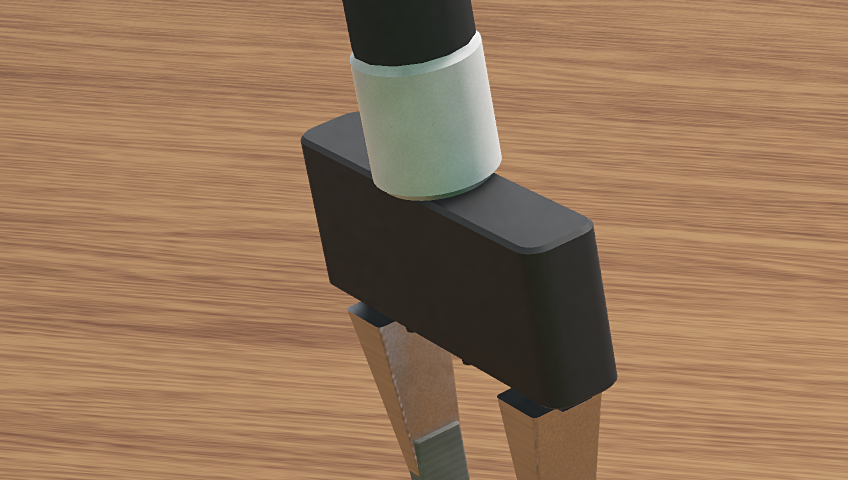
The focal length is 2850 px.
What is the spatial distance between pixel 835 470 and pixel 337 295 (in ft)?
1.294

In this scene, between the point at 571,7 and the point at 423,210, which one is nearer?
the point at 423,210

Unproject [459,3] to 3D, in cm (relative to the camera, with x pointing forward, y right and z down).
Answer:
(88.8, 1.1, -7.4)

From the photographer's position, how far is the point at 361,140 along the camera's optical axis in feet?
3.154

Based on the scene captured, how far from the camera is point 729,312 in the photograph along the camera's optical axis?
6.383 feet

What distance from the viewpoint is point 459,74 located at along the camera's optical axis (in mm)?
893

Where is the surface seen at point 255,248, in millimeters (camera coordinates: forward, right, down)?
(2037, -120, 6)

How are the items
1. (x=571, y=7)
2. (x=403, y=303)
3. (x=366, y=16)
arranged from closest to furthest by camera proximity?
1. (x=366, y=16)
2. (x=403, y=303)
3. (x=571, y=7)

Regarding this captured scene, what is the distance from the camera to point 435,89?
89.1 cm

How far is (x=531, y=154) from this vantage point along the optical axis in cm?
218.9

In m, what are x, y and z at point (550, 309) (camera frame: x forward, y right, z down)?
(0.876, 0.039, 0.021)

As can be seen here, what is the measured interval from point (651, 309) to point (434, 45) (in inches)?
42.50

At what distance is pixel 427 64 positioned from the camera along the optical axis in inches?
34.98

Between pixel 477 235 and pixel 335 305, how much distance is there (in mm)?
1071

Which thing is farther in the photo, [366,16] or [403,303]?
[403,303]

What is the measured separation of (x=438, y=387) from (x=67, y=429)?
0.834 meters

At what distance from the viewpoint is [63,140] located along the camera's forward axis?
2213 mm

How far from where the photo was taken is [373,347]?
98.7 cm

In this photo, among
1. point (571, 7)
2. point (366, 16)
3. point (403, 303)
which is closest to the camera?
point (366, 16)

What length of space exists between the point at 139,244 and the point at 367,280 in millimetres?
1090

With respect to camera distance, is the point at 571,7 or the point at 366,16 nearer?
the point at 366,16

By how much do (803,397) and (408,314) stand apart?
0.922 metres

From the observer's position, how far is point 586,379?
35.09 inches
